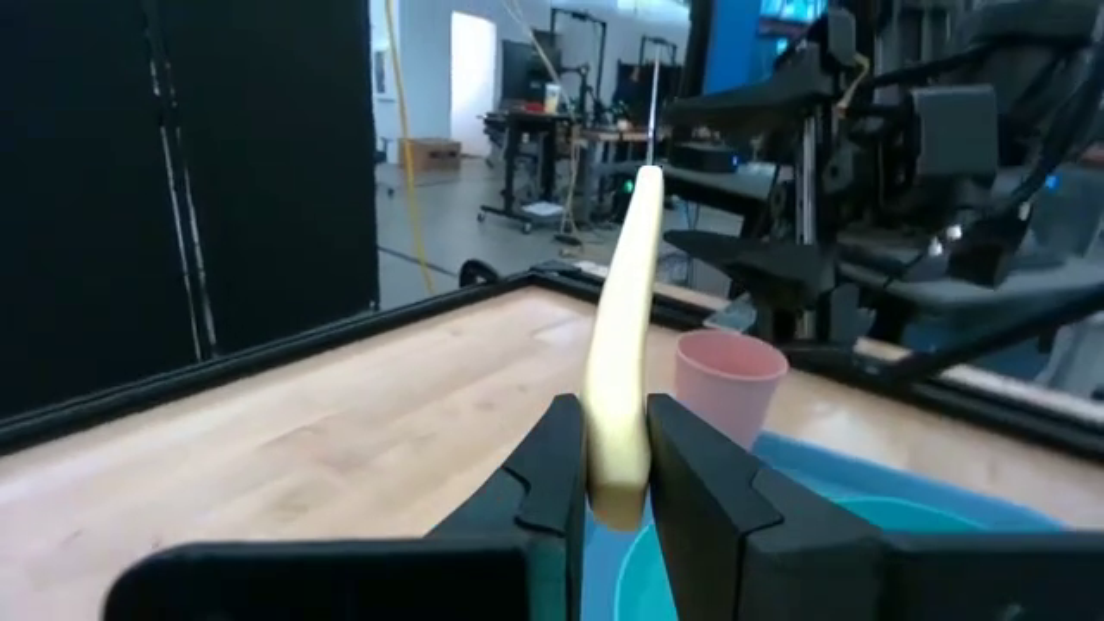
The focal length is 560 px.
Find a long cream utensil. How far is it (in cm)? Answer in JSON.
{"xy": [621, 328], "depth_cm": 11.0}
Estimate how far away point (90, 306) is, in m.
1.86
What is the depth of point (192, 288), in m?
2.16
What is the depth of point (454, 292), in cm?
76.3
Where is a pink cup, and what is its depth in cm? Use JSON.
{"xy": [730, 380], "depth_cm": 37.5}
